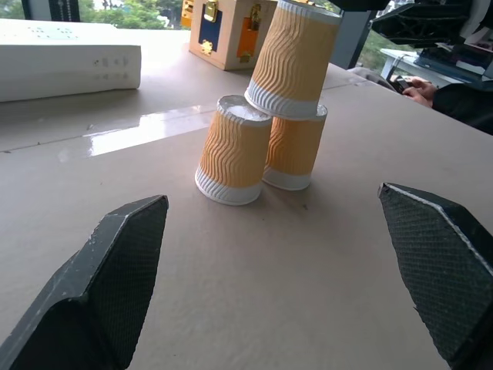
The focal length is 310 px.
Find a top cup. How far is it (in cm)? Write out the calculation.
Pixel: (286, 82)
Opposite edges: (260, 52), (326, 69)
Apparent size = √((326 - 260)² + (69 - 52)²) = 68 px
Physical size ≈ 5.8 cm
Depth = focal length · physical size / apparent size = 310 · 5.8 / 68 = 26.4 cm
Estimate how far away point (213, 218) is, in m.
0.27
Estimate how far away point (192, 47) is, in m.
0.64
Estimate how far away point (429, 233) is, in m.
0.07
